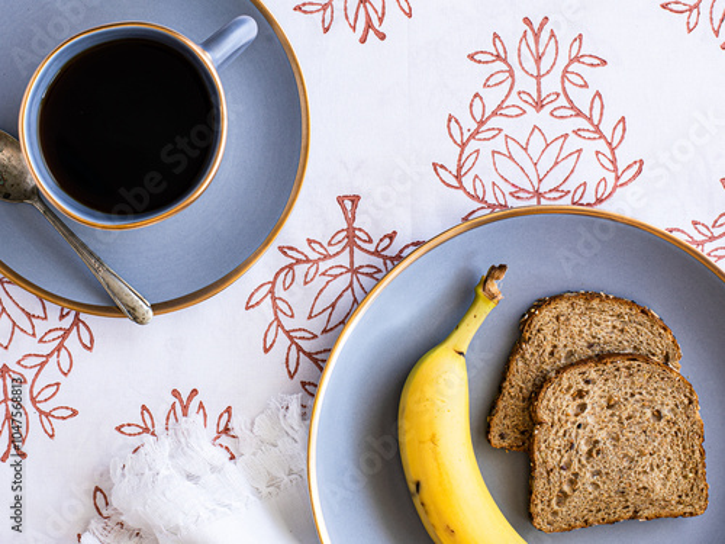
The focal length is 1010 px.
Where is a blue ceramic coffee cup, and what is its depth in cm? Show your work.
Location: (123, 153)
Endpoints: (42, 193), (254, 22)
Size in the image = √((254 − 42)² + (193 − 22)²) = 272 px
Actual size ≈ 12.7 cm
Distance = focal length × actual size ÷ size in the image = 1010 × 12.7 ÷ 272 = 47.2 cm
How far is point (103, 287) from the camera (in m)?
0.511
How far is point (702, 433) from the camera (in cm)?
53.7
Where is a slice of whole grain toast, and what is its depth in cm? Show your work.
Location: (567, 345)
Endpoints: (489, 415), (643, 306)
Size in the image = √((643 − 489)² + (415 − 306)²) = 189 px
Actual size ≈ 10.0 cm
Distance = focal length × actual size ÷ size in the image = 1010 × 10.0 ÷ 189 = 53.4 cm
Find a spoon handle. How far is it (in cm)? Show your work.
Location: (102, 272)
Endpoints: (34, 199), (148, 321)
Size in the image = √((148 − 34)² + (321 − 199)²) = 167 px
Actual size ≈ 8.3 cm
Distance = focal length × actual size ÷ size in the image = 1010 × 8.3 ÷ 167 = 50.2 cm
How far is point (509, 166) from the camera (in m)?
0.556
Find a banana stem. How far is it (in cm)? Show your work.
Location: (477, 309)
Endpoints: (454, 350), (503, 264)
Size in the image = √((503 − 454)² + (350 − 264)²) = 99 px
Actual size ≈ 5.1 cm
Distance = focal length × actual size ÷ size in the image = 1010 × 5.1 ÷ 99 = 52.0 cm
